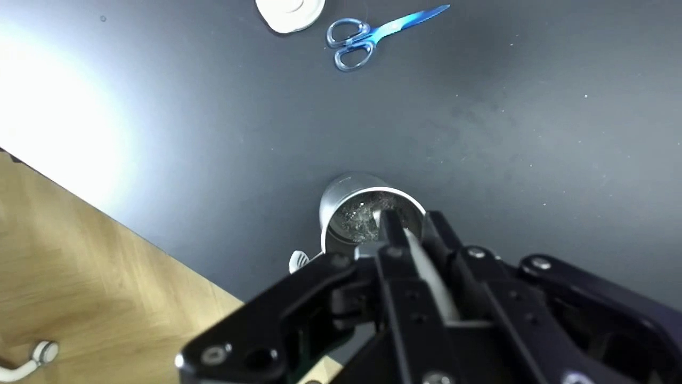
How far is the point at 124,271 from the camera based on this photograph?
1273 millimetres

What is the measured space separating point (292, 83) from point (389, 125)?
5.40 inches

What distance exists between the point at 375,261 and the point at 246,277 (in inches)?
17.10

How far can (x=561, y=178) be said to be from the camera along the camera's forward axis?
1.734ft

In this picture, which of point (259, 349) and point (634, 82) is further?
point (634, 82)

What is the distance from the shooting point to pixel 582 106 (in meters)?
0.519

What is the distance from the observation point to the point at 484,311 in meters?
0.102

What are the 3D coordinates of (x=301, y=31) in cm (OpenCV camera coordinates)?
(-5.3, -20.7, 49.9)

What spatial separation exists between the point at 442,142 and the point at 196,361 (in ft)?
1.572

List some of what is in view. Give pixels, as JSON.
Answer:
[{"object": "white brush handle", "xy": [431, 273]}]

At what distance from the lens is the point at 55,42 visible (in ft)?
1.618

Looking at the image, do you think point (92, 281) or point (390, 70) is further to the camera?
point (92, 281)

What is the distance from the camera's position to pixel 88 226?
1.251 m

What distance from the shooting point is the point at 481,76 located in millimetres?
512

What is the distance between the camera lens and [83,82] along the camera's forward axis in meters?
0.499

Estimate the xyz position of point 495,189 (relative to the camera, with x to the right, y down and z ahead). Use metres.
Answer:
(0.206, -0.006, 0.527)

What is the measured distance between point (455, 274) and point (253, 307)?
67 millimetres

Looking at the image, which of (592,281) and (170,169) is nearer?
(592,281)
